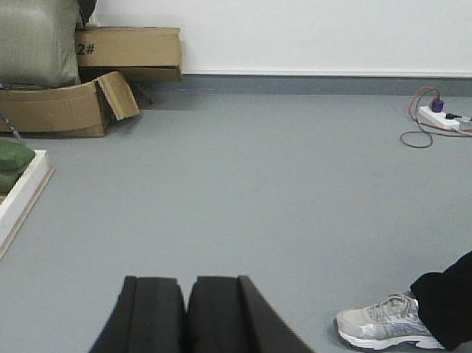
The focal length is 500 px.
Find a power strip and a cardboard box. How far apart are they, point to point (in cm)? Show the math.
Power strip: at (433, 118), depth ≈ 230.1 cm
Cardboard box: at (145, 53), depth ≈ 228.3 cm
Offset in the image plane ≈ 136.0 cm
Depth offset = 230.1 - 228.3 = 1.8 cm
Total distance = √(offset in the image plane² + depth offset²) = √(136.0² + 1.8²) = 136.0 cm
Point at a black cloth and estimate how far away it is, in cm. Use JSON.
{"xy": [462, 309], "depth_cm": 111.3}
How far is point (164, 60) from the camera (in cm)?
227.3
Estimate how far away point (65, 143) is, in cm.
218.7
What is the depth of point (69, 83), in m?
2.094
